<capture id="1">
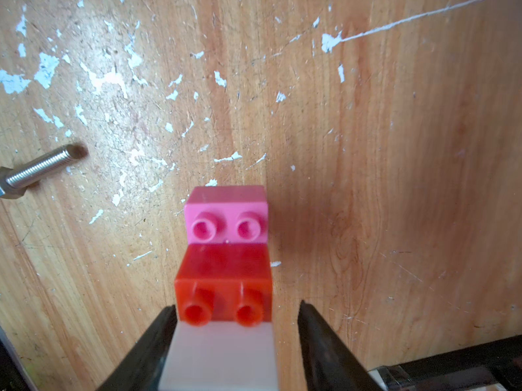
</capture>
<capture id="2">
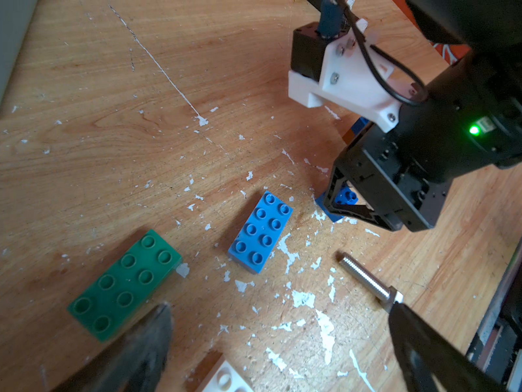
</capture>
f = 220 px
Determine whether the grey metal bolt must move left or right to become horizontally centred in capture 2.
left
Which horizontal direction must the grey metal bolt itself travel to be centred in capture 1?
right
